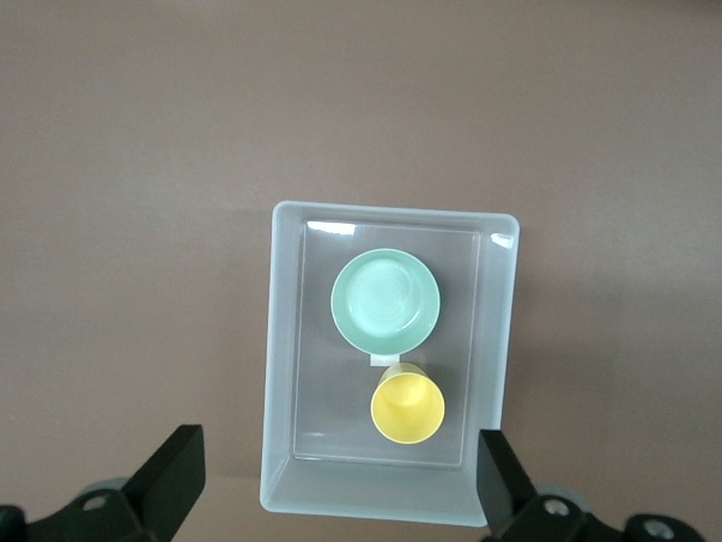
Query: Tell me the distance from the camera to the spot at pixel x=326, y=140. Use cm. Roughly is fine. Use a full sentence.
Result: The spot at pixel x=326, y=140 has a depth from the camera of 56 centimeters.
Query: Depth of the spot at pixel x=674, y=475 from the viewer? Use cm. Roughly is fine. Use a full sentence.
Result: The spot at pixel x=674, y=475 is at a depth of 56 centimeters.
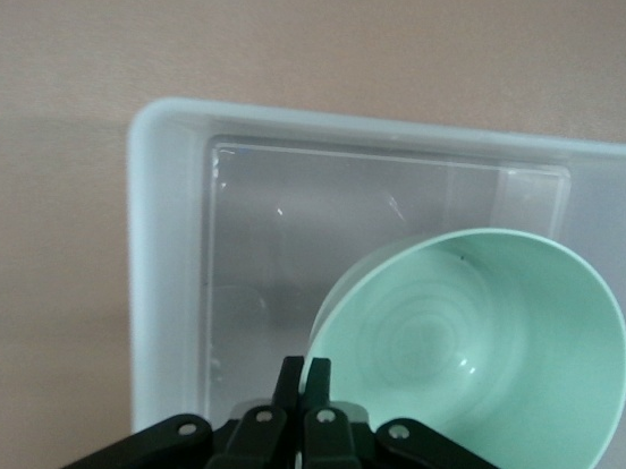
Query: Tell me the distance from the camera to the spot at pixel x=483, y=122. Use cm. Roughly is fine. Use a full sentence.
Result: The spot at pixel x=483, y=122 has a depth from the camera of 26 centimeters.
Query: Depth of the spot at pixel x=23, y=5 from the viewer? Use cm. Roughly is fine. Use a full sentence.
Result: The spot at pixel x=23, y=5 is at a depth of 22 centimeters.
